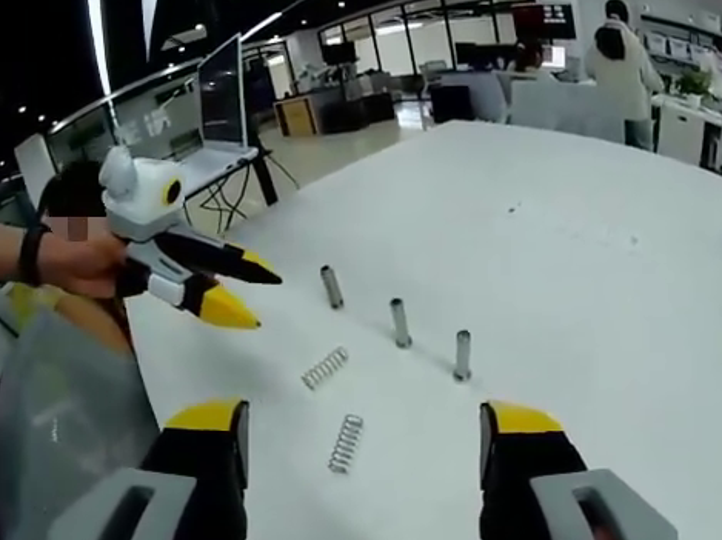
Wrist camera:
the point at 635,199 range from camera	45.8 centimeters.
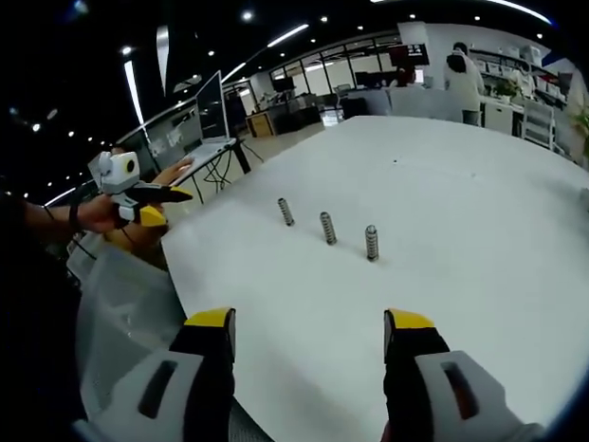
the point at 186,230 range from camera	54.2 centimeters.
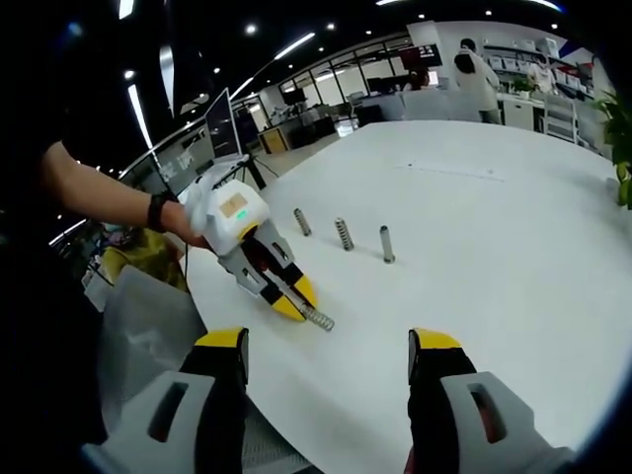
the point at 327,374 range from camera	19.7 centimeters.
